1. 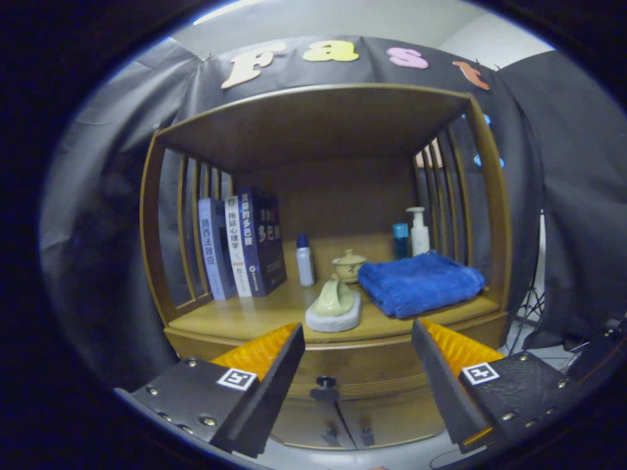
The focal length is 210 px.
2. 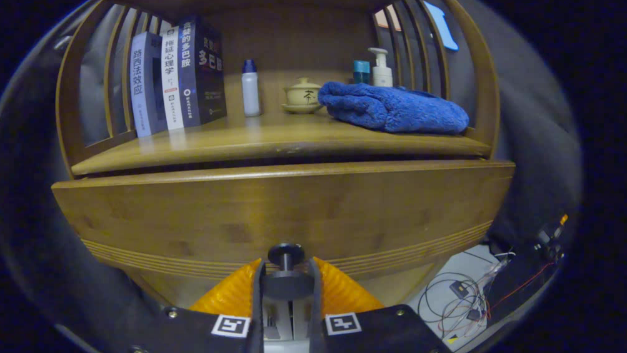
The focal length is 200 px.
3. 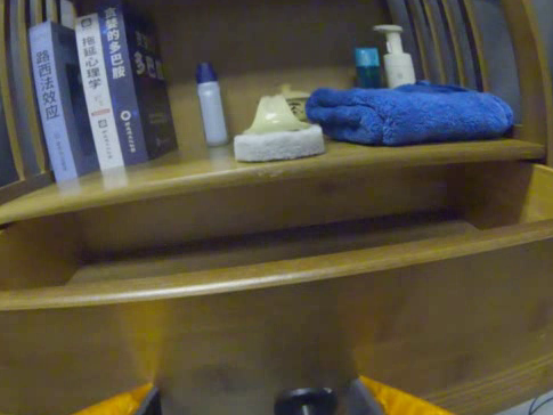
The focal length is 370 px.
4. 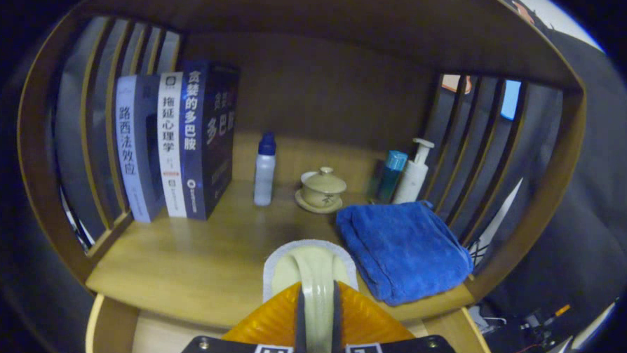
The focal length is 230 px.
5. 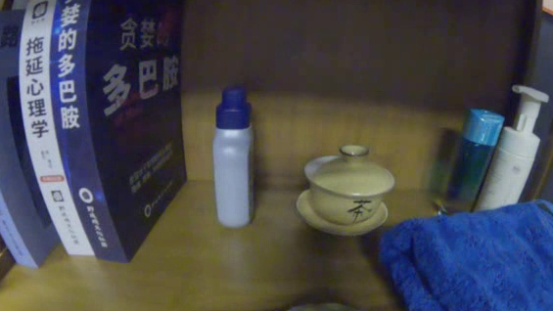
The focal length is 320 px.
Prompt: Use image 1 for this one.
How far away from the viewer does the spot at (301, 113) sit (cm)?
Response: approximately 31.9 cm

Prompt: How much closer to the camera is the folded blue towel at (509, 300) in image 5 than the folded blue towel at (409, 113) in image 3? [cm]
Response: 16.8 cm

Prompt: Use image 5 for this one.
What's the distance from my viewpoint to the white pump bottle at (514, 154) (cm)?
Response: approximately 25.5 cm

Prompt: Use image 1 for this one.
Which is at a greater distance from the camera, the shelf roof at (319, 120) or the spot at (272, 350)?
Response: the shelf roof at (319, 120)

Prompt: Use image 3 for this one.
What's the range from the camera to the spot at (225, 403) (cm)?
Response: approximately 13.4 cm

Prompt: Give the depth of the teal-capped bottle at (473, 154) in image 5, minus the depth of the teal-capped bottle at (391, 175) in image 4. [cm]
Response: -14.8 cm

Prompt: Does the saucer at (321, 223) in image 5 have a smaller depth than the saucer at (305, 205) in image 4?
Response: yes

